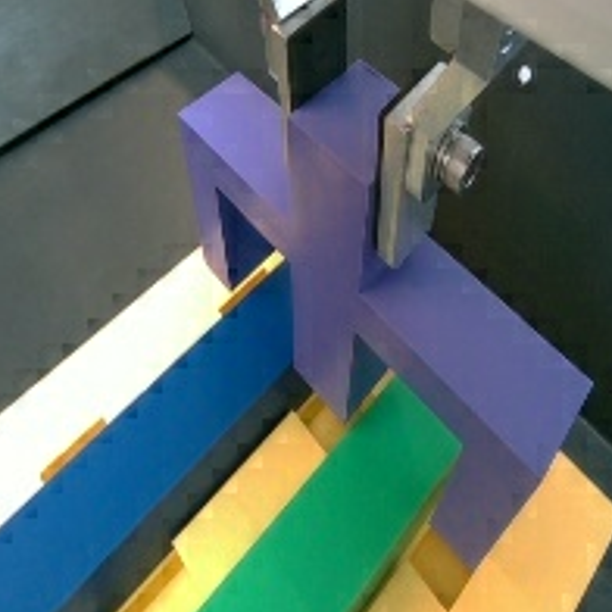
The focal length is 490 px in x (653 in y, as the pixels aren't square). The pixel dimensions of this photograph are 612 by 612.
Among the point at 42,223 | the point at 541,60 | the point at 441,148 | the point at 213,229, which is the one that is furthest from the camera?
the point at 42,223

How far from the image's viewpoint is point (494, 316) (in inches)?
5.80

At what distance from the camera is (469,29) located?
99 mm

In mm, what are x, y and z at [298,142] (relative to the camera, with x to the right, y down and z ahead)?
(-2, -35, 139)

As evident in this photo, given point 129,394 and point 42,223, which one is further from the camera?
point 42,223

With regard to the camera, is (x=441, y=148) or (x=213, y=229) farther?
(x=213, y=229)

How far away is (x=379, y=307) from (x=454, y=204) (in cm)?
19.0

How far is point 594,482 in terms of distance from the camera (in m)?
0.27

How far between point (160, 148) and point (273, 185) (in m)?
0.27

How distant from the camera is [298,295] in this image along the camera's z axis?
183mm

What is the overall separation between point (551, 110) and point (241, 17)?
0.27m

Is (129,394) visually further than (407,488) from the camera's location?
Yes

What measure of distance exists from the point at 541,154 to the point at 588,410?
119 mm

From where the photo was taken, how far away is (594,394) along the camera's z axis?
0.28 meters

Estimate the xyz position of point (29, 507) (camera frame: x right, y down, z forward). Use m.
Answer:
(-0.109, 0.060, 0.197)

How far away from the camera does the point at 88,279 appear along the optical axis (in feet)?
1.15

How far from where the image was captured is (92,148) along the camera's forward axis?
1.363 ft

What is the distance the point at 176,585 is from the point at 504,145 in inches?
9.70

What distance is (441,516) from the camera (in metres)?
0.18

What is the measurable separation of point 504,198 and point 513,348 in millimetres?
166

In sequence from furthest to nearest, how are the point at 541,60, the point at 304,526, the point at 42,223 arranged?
the point at 42,223 → the point at 541,60 → the point at 304,526

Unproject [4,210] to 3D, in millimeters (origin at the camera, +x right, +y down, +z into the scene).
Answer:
(-234, -56, 386)

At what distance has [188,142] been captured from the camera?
0.20 meters
